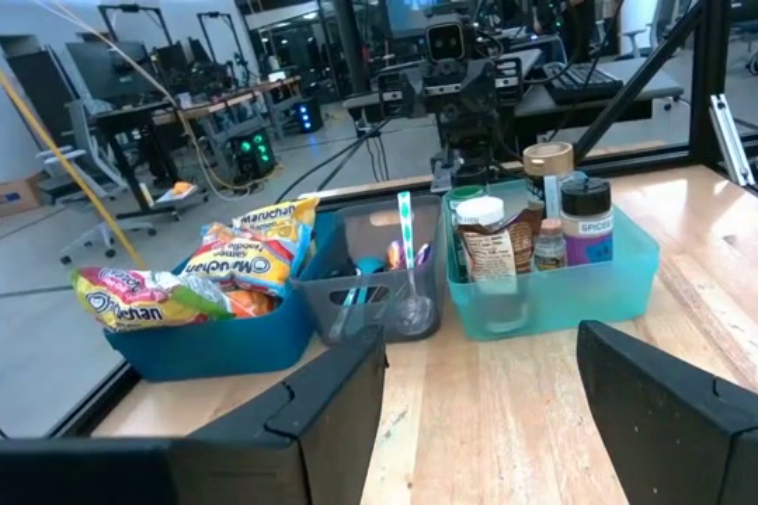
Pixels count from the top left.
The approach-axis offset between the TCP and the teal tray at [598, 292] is 26 cm.
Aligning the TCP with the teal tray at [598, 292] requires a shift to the right.
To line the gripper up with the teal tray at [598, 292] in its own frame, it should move 13 cm to the right and 11 cm down.
